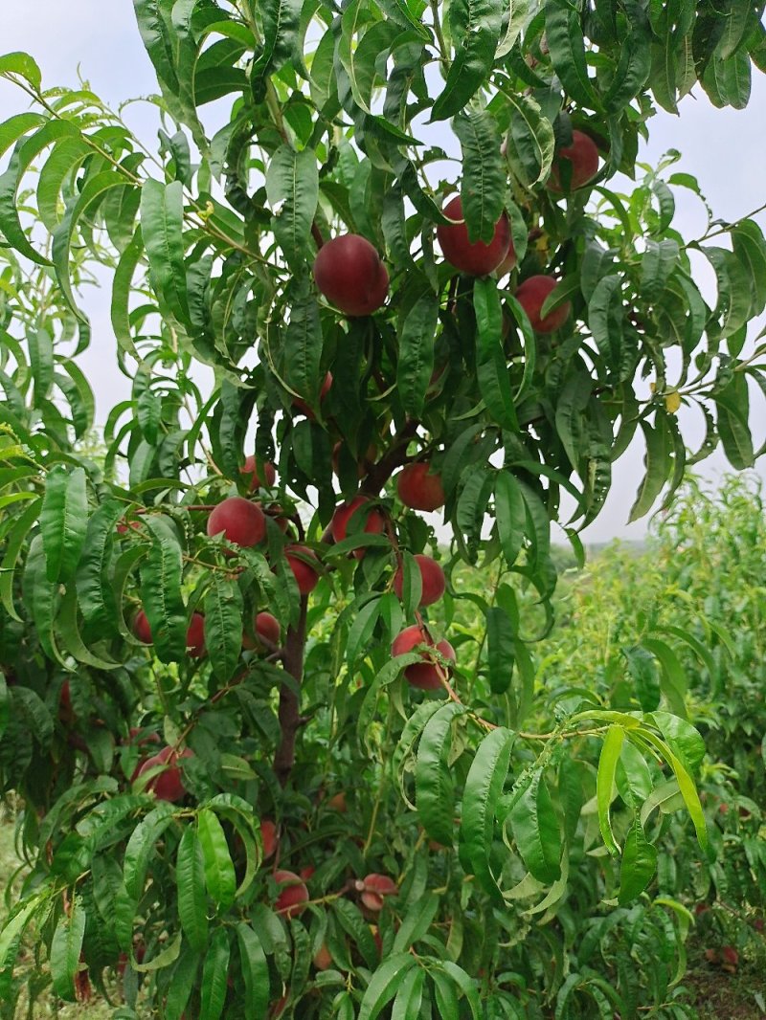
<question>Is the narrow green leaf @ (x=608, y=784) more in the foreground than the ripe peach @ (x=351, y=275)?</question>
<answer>Yes</answer>
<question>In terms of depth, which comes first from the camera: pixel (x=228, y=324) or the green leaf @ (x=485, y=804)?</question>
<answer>green leaf @ (x=485, y=804)</answer>
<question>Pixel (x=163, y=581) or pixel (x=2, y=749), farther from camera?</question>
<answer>pixel (x=2, y=749)</answer>
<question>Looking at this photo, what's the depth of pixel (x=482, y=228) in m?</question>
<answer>1.25</answer>
